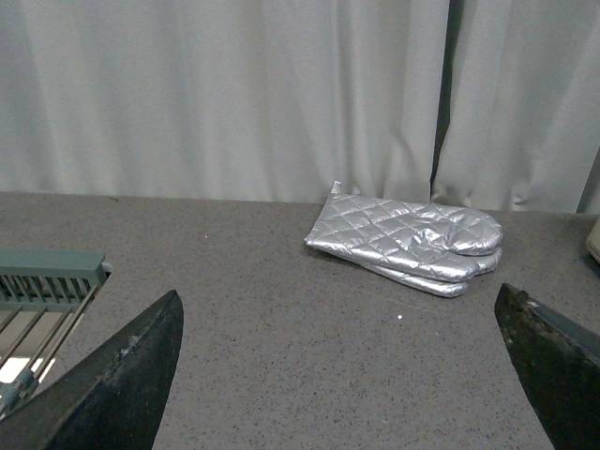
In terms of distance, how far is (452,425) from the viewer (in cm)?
33.6

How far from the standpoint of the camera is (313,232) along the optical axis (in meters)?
0.517

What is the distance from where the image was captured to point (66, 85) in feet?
1.845

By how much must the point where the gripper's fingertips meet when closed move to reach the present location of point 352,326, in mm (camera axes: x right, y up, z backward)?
(49, -92, -326)

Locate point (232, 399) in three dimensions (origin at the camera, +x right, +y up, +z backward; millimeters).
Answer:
(-64, -159, -350)

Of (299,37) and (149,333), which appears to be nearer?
(149,333)

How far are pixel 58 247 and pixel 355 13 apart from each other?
530 millimetres

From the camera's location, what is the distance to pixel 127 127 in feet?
1.957

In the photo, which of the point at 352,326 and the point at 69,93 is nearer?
the point at 352,326

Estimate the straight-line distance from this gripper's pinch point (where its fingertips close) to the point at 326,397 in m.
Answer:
0.290

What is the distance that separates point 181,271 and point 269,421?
241 mm

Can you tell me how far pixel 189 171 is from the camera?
0.632m

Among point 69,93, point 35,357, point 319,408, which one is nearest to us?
point 319,408

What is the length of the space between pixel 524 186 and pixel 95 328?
26.62 inches

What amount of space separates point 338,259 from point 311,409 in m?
0.226

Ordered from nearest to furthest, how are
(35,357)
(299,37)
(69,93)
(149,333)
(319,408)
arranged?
(149,333) → (319,408) → (35,357) → (299,37) → (69,93)

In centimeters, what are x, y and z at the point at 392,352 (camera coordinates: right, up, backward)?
(9.9, -13.0, -40.0)

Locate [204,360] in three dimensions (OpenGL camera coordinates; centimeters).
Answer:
(-9.8, -13.4, -38.4)

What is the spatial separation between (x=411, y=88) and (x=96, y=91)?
0.471 metres

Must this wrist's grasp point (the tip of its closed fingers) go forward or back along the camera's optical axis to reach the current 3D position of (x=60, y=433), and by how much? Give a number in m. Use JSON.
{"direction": "back", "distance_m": 0.045}

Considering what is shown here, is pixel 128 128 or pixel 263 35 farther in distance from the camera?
pixel 128 128

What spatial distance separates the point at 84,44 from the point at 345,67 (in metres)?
0.374

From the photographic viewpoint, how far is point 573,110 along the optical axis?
1.817ft

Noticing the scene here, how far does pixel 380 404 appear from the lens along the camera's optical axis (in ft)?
1.149

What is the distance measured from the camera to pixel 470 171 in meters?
0.605

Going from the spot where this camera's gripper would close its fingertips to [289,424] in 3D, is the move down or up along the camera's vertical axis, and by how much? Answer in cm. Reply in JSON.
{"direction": "down", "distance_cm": 15.4}

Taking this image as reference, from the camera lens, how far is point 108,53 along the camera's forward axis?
1.759ft
